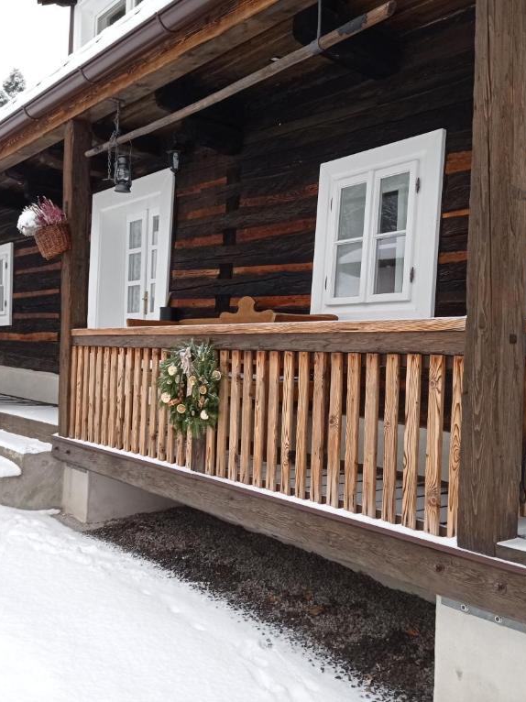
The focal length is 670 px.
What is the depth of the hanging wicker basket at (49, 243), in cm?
533.6
